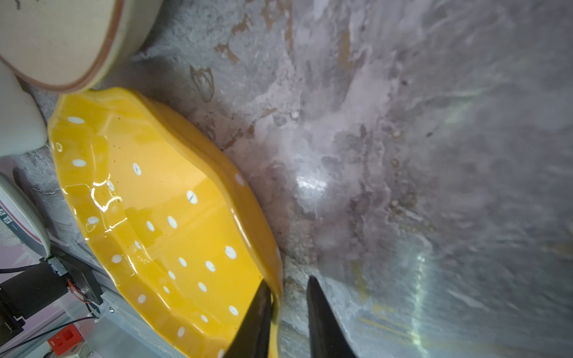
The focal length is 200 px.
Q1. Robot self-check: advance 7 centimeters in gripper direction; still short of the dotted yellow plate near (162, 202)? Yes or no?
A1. no

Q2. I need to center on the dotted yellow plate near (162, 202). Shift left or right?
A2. left

